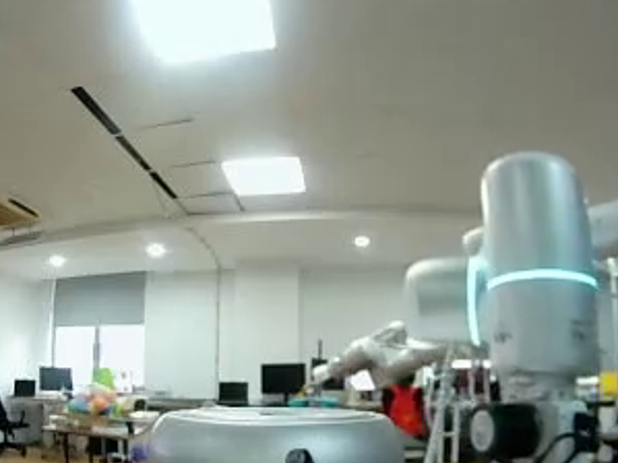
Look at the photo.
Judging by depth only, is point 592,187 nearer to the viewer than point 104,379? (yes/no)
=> No
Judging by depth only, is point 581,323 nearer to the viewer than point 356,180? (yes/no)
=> Yes
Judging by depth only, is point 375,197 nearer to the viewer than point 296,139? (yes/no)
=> No
